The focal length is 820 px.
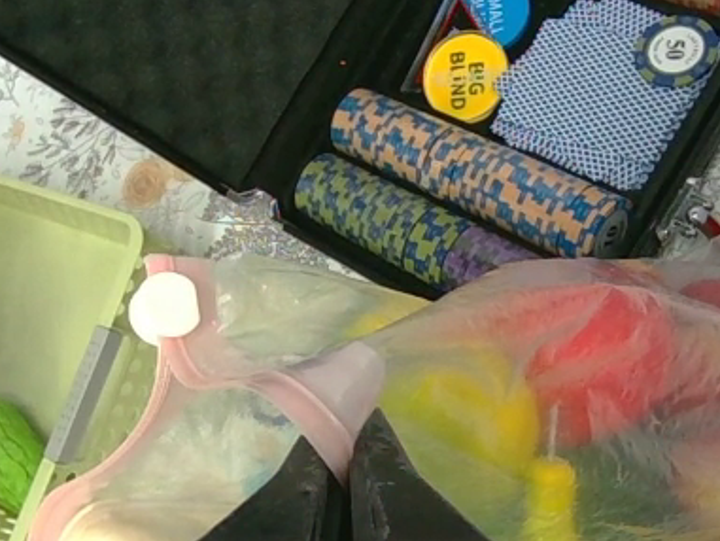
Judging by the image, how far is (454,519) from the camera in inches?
3.62

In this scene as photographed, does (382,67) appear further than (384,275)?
Yes

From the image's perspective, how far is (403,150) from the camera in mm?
449

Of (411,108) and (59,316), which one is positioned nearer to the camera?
(411,108)

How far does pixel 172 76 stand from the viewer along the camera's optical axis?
462 millimetres

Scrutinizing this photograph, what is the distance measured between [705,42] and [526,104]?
9.2 cm

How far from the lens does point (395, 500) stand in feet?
0.320

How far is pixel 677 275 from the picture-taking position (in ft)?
1.177

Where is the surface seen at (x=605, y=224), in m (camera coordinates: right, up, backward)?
(0.117, 0.022, -0.393)

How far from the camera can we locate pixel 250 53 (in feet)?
1.579

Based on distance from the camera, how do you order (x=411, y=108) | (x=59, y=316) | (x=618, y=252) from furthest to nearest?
1. (x=59, y=316)
2. (x=411, y=108)
3. (x=618, y=252)

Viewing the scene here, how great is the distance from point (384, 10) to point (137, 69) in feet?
0.495

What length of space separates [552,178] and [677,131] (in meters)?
0.067

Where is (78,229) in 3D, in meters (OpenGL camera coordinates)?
(-0.205, 0.029, -0.595)

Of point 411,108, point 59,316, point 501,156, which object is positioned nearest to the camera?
point 501,156

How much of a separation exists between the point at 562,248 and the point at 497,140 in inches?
3.45

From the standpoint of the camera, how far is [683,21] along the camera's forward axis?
0.422 metres

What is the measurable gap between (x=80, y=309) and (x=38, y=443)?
0.098m

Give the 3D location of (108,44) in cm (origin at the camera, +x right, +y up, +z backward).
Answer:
(-13.4, 12.0, -44.2)

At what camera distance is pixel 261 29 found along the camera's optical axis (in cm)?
48.2

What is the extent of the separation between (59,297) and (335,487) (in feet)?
1.722

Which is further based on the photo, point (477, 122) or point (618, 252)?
point (477, 122)

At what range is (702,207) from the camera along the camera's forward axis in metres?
0.388
